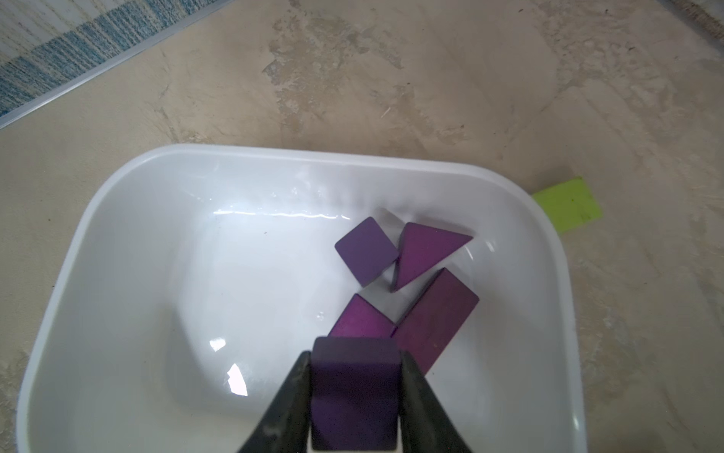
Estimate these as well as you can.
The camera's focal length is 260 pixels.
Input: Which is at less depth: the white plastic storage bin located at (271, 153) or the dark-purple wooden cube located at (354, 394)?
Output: The dark-purple wooden cube
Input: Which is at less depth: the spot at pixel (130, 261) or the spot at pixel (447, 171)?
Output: The spot at pixel (447, 171)
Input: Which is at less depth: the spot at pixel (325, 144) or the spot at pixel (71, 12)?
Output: The spot at pixel (325, 144)
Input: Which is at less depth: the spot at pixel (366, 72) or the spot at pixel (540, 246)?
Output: The spot at pixel (540, 246)
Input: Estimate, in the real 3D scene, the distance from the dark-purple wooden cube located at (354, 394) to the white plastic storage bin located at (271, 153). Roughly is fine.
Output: 4 inches
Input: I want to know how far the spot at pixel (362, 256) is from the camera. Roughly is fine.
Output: 6 inches
